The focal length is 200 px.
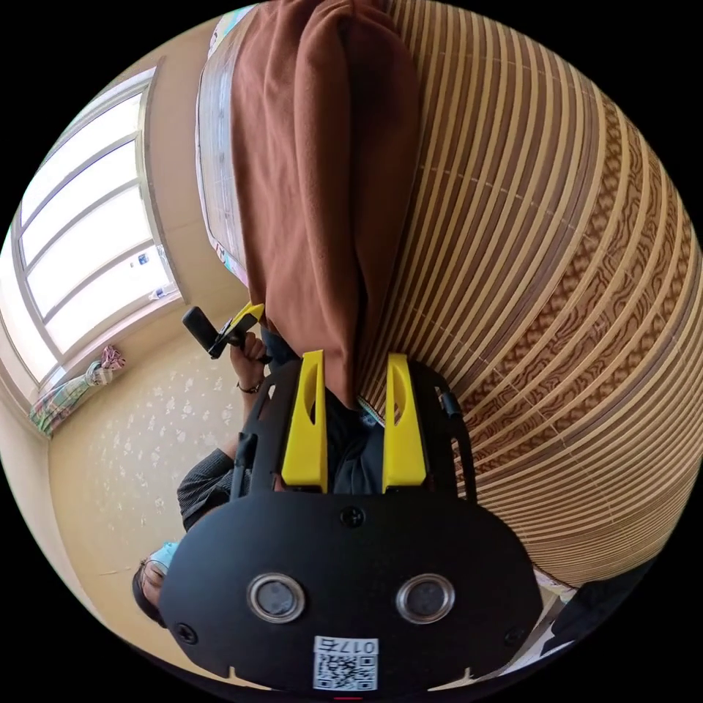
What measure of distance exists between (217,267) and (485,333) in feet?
5.76

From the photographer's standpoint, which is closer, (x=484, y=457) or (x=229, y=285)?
(x=484, y=457)

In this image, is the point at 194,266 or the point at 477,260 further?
the point at 194,266

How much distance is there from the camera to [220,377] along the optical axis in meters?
1.21

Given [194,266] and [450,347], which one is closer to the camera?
[450,347]

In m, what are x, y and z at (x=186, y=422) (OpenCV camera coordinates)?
(-1.003, 0.391, 0.993)

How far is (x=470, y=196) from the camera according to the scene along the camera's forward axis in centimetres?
7.0

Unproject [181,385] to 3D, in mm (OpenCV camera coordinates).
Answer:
(-1170, 185, 1140)

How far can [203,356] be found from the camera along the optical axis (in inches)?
51.36

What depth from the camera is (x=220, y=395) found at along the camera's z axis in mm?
1123

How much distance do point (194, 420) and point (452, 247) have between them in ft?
4.66

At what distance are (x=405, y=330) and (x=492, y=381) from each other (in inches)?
2.80

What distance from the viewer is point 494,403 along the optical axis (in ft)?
0.35

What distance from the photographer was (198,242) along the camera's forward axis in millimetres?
1070

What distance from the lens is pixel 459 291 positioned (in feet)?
0.33

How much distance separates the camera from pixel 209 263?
4.025 ft

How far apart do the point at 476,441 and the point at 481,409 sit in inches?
1.22

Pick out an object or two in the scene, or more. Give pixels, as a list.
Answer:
- mat [549, 256]
- window [88, 242]
- pants [322, 182]
